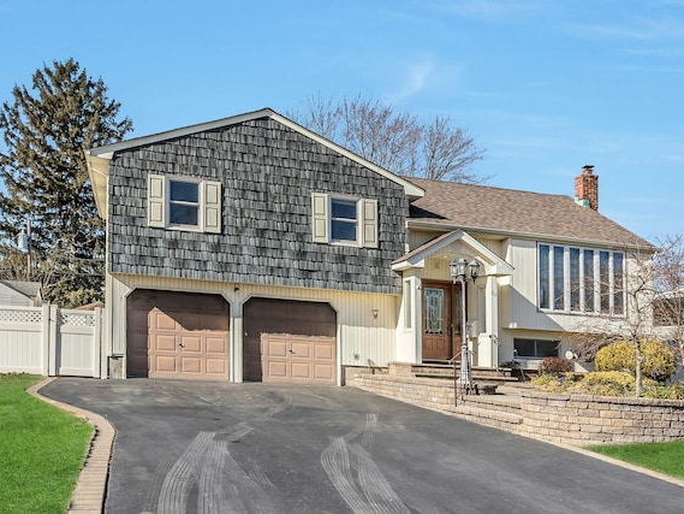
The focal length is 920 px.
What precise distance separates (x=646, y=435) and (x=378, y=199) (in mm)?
10850

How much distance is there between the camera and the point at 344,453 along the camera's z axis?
44.8 feet

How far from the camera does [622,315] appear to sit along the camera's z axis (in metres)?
26.8

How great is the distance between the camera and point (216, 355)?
22871 mm

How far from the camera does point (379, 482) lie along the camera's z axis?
11.9m

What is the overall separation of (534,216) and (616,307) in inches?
142

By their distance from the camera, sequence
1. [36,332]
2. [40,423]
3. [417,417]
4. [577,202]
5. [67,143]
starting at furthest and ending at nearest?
[67,143], [577,202], [36,332], [417,417], [40,423]

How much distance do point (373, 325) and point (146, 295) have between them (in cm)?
600

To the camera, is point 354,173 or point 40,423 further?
point 354,173

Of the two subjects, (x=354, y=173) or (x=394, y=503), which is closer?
(x=394, y=503)

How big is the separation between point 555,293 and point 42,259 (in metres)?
26.9

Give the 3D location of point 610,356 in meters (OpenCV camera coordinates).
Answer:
(6.79, 2.53, 23.33)

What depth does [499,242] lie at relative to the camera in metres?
26.3

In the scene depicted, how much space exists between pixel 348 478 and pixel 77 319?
11962 millimetres

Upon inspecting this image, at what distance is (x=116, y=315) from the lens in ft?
71.6

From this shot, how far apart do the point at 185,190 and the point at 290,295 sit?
3.73m

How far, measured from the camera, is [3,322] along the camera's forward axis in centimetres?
2154

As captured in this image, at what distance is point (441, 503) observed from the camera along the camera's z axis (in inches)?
433

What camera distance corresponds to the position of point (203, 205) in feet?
74.4

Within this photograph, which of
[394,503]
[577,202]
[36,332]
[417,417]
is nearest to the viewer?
[394,503]

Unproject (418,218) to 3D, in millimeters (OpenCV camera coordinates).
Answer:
(2114, -1057, 25342)

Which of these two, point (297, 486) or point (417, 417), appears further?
point (417, 417)

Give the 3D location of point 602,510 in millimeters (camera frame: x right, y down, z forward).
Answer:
(3178, 3090, 11216)
